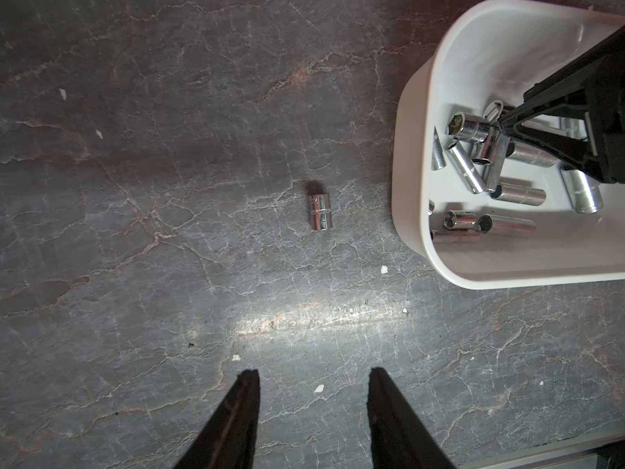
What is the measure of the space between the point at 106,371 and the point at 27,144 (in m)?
0.159

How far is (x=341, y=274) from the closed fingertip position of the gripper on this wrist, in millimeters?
135

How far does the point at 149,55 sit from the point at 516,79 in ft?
0.952

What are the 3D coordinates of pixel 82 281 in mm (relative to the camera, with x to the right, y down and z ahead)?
(-166, 32, 189)

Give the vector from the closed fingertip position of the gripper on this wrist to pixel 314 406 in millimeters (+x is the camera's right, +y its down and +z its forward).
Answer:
(2, 97, 146)

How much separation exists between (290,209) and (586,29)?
22.7 cm

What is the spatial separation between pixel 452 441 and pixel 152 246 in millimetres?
344

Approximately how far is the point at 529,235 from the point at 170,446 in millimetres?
359

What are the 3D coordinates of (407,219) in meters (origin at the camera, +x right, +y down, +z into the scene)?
(0.067, -0.010, 0.186)

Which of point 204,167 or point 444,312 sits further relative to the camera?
point 444,312

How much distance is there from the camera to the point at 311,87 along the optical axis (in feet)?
0.654

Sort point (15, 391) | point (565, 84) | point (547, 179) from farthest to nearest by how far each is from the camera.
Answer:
point (547, 179)
point (15, 391)
point (565, 84)

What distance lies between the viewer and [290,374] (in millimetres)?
232

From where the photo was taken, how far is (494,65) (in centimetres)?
20.9

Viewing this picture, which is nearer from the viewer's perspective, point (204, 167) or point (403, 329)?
point (204, 167)

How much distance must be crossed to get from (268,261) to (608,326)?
39.5cm

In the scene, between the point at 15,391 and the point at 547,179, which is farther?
the point at 547,179

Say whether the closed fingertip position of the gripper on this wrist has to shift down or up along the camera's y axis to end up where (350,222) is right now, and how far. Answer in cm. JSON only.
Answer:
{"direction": "up", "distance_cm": 5.9}

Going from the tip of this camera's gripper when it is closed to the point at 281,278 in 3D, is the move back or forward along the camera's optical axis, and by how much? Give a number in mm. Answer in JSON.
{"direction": "forward", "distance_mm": 122}

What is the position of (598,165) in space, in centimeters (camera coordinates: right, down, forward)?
(19.1, -4.3, 17.4)

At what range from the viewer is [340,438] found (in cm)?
25.2

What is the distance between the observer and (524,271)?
197mm

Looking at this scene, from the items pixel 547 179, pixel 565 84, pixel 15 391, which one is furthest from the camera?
pixel 547 179

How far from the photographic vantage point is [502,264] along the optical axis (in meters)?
0.210

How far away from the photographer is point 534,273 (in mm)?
195

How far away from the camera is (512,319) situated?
27.3 cm

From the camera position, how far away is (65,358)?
0.639 feet
